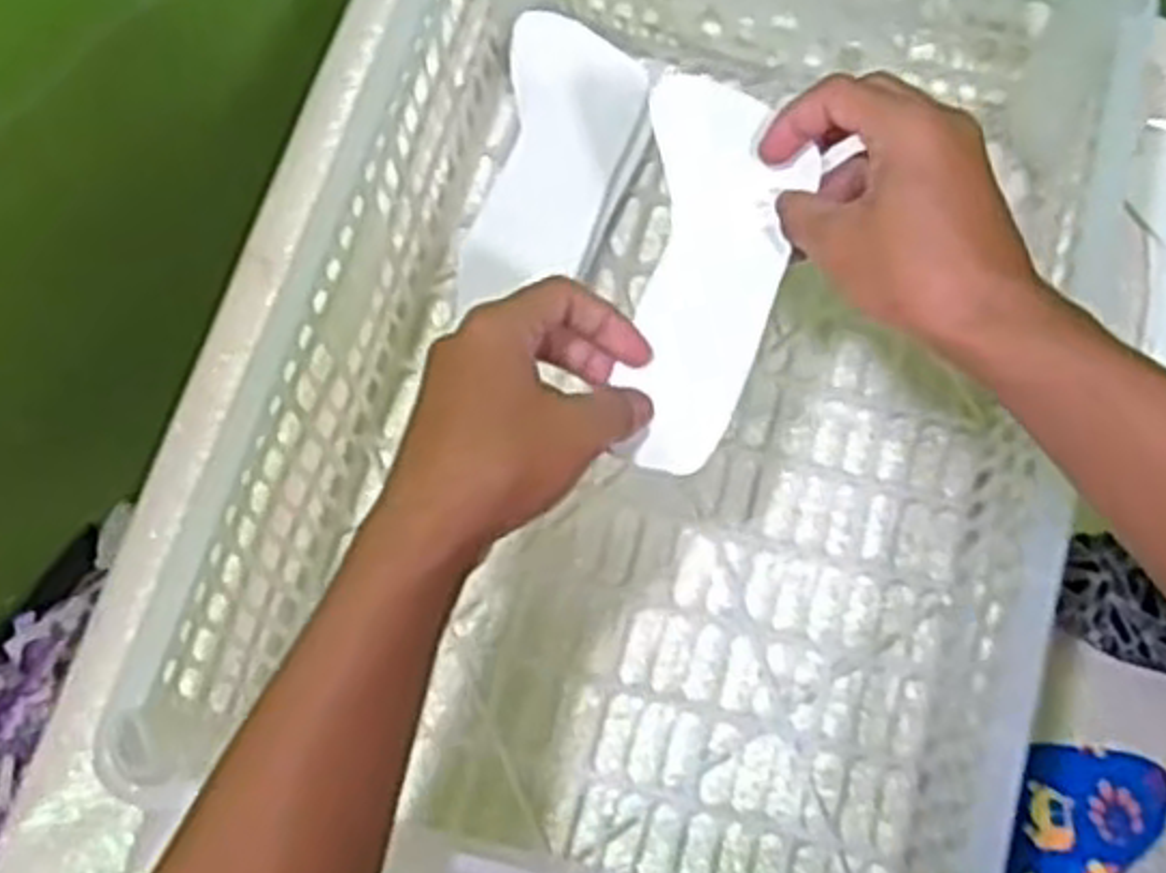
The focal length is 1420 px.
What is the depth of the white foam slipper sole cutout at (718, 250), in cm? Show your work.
Endpoints: (812, 147), (669, 476)
Actual size ≈ 14.4 cm
Size in the image = √((812 - 669)² + (476 - 147)²) = 359 px
Distance = focal length × actual size / size in the image = 1420 × 14.4 / 359 = 57.0 cm
